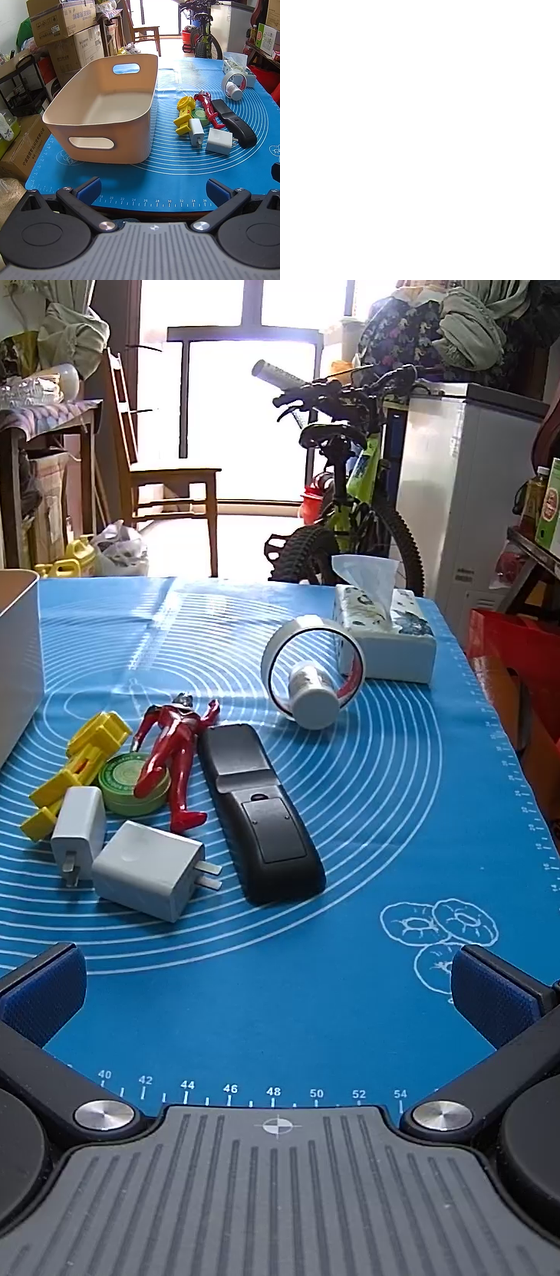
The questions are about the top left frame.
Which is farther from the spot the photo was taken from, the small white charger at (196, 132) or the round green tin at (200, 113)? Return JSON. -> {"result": "round green tin"}
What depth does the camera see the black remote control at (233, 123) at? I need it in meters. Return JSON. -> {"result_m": 0.338}
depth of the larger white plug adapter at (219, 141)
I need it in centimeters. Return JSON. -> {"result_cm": 29.3}
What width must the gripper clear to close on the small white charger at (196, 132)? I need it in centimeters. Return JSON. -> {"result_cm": 3.0}
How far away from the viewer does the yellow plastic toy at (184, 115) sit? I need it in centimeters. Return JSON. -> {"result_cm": 33.7}
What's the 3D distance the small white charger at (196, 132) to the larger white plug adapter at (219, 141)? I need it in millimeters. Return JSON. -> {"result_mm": 48}
